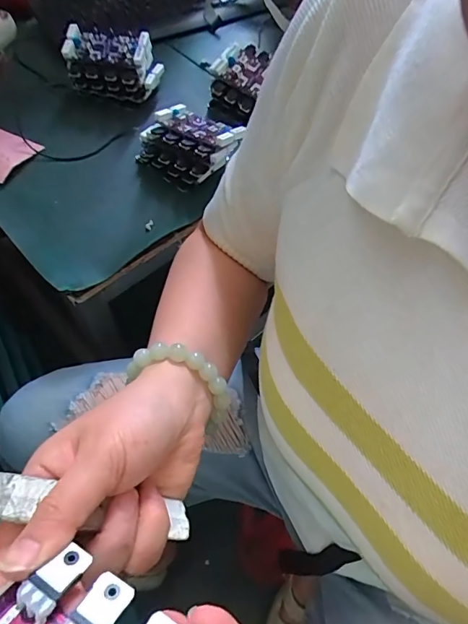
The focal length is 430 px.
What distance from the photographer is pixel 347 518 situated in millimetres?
240

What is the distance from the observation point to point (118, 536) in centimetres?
20.3

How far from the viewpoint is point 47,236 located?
49.8 cm

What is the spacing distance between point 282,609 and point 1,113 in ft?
3.083

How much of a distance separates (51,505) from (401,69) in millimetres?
238

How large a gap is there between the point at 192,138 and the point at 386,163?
39.2 cm

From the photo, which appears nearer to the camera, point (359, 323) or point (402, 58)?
point (402, 58)

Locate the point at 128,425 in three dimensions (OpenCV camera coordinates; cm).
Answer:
(-5.3, 5.7, 21.8)

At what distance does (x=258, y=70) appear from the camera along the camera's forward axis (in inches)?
24.14

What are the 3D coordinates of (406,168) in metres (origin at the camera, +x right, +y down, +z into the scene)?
(0.070, -0.058, 0.176)

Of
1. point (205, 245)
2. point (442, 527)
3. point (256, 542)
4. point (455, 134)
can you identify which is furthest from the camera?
point (256, 542)

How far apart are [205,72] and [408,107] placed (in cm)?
65.0

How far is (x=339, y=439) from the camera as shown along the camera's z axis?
0.234 meters

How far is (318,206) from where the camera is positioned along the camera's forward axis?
231mm

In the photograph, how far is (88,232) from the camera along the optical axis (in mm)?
510

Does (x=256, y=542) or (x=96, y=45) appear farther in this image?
(x=256, y=542)

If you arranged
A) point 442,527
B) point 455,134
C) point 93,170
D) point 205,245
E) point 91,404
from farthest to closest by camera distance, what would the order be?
point 93,170
point 91,404
point 205,245
point 442,527
point 455,134

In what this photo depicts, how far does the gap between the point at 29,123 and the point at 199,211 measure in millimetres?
323

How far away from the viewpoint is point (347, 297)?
0.726 ft

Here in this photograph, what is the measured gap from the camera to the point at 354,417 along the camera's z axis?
0.226 metres

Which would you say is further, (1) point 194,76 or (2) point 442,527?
(1) point 194,76

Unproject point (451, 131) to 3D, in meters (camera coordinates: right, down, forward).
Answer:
(0.082, -0.069, 0.164)

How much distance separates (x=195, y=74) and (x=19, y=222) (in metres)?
0.406
